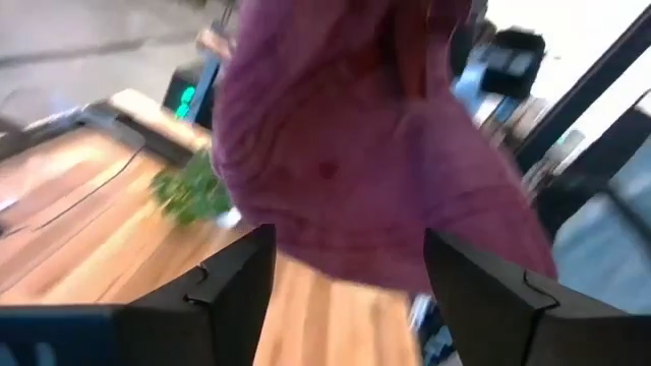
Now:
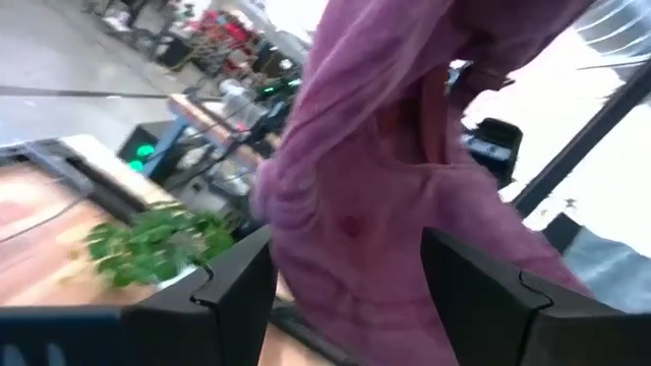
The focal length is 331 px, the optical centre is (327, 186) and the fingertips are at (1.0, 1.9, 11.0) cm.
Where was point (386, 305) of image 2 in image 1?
[357, 234]
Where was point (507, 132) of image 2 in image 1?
[528, 41]
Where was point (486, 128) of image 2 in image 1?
[506, 38]
